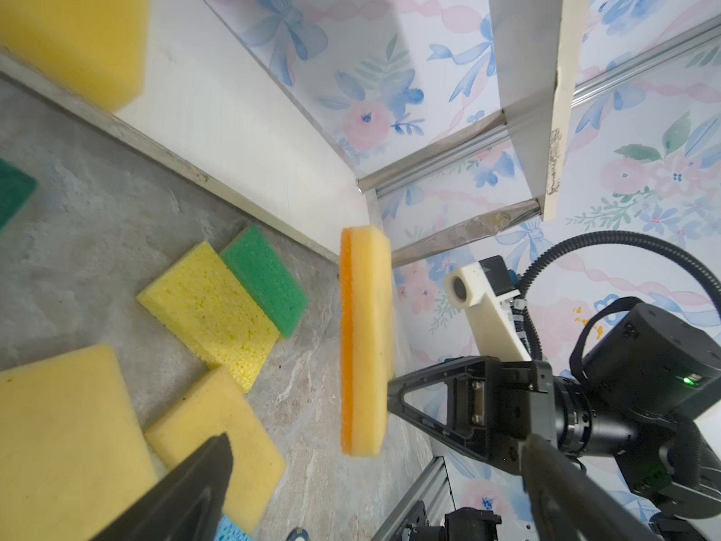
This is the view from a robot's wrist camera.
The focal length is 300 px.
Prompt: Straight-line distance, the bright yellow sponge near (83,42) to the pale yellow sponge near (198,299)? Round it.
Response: Around 17 cm, point to point.

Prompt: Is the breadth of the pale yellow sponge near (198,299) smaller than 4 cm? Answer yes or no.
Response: no

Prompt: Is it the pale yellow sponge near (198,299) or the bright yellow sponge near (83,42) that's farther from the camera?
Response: The pale yellow sponge lies farther out.

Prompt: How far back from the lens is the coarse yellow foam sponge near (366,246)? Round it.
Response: It's 17 cm away.

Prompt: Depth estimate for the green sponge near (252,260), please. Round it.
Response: 34 cm or so.

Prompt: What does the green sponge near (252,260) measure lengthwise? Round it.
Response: 12 cm or so.

